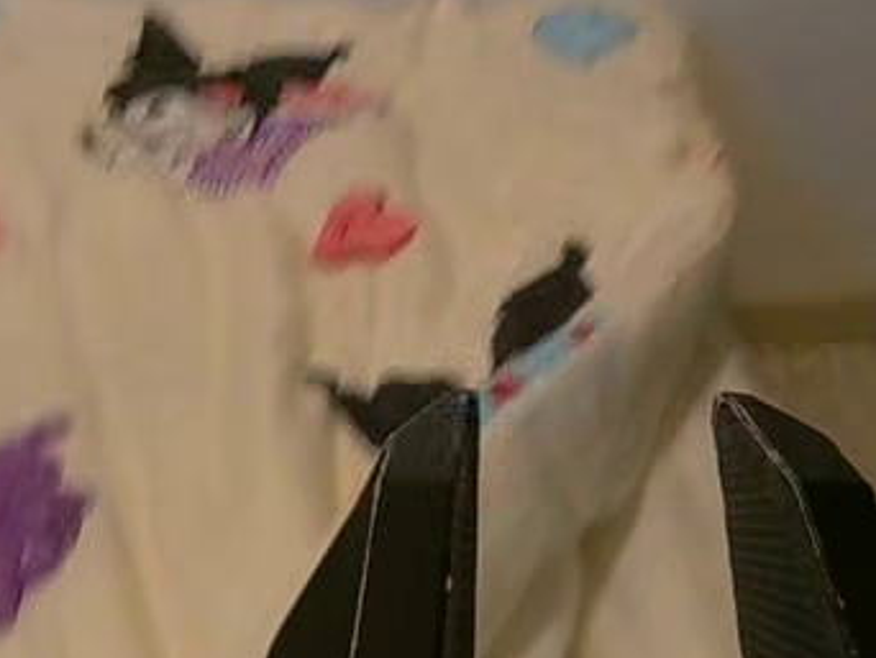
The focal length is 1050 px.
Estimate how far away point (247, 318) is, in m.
0.590
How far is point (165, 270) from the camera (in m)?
0.636
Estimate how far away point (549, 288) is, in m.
0.571
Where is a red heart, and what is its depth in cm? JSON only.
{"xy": [367, 231], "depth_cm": 65.9}
